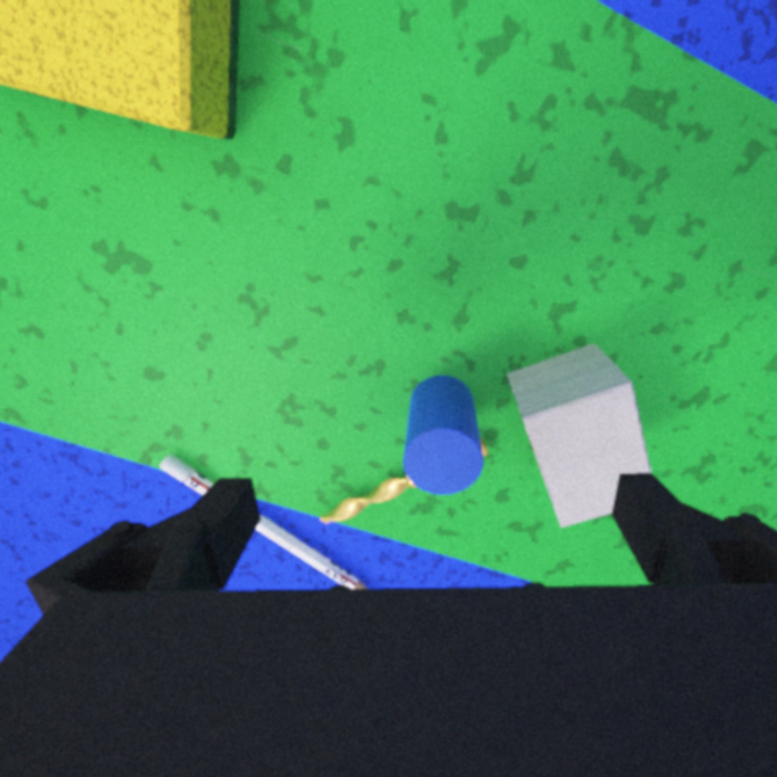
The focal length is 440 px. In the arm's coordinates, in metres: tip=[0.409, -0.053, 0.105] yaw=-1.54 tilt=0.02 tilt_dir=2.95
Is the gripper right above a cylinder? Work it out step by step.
Cylinder: pixel (443, 436)
Going straight down, the gripper lands at: (436, 439)
Gap right in the image ≈ 0.003 m
Gap up in the image ≈ 0.001 m
Image right, in the arm's axes = (cos(yaw), sin(yaw)) = (cos(-1.54), sin(-1.54)) = (0.031, -1.000)
Image up, in the arm's axes = (-sin(yaw), cos(yaw)) = (1.000, 0.031)
Move = gap right × image right + gap up × image up = 0.003 × (0.031, -1.000) + 0.001 × (1.000, 0.031) = (0.001, -0.003) m
Target = tip + move = (0.409, -0.053) + (0.001, -0.003) = (0.410, -0.056) m
Length of the move = √(0.001² + (-0.003)²) = 0.003 m
Lined up (within 0.02 m)? 0.003 < 0.02, so yes
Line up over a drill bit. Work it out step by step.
Drill bit: pixel (376, 495)
Going straight down, the gripper lands at: (436, 439)
Gap right in the image ≈ -0.030 m
Gap up in the image ≈ -0.058 m
Image right, in the arm's axes = (cos(yaw), sin(yaw)) = (cos(-1.54), sin(-1.54)) = (0.031, -1.000)
Image up, in the arm's axes = (-sin(yaw), cos(yaw)) = (1.000, 0.031)
Move = gap right × image right + gap up × image up = -0.030 × (0.031, -1.000) + (-0.058) × (1.000, 0.031) = (-0.059, 0.028) m
Target = tip + move = (0.409, -0.053) + (-0.059, 0.028) = (0.350, -0.025) m
Length of the move = √((-0.059)² + 0.028²) = 0.065 m
Already lined up (within 0.02 m)? 0.065 ≥ 0.02, so no
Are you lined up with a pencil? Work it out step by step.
Pencil: pixel (266, 526)
Going straight down, the gripper lands at: (436, 439)
Gap right in the image ≈ -0.087 m
Gap up in the image ≈ -0.078 m
Image right, in the arm's axes = (cos(yaw), sin(yaw)) = (cos(-1.54), sin(-1.54)) = (0.031, -1.000)
Image up, in the arm's axes = (-sin(yaw), cos(yaw)) = (1.000, 0.031)
Move = gap right × image right + gap up × image up = -0.087 × (0.031, -1.000) + (-0.078) × (1.000, 0.031) = (-0.081, 0.085) m
Target = tip + move = (0.409, -0.053) + (-0.081, 0.085) = (0.328, 0.032) m
Length of the move = √((-0.081)² + 0.085²) = 0.117 m
Lined up (within 0.02 m)? 0.117 ≥ 0.02, so no
